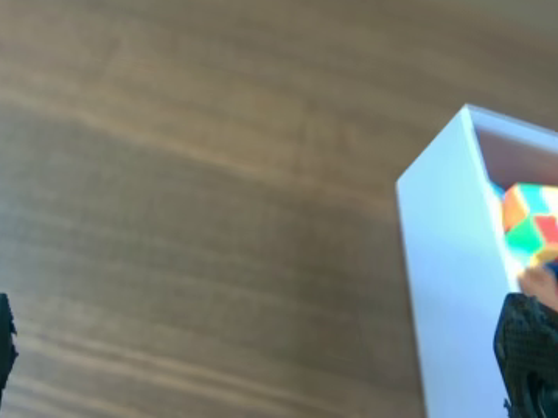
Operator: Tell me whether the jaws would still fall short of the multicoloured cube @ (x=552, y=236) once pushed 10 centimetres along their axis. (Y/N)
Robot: Y.
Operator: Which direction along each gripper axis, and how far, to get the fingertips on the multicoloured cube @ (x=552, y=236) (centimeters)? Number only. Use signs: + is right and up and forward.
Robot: [+20.2, -13.9, +20.8]
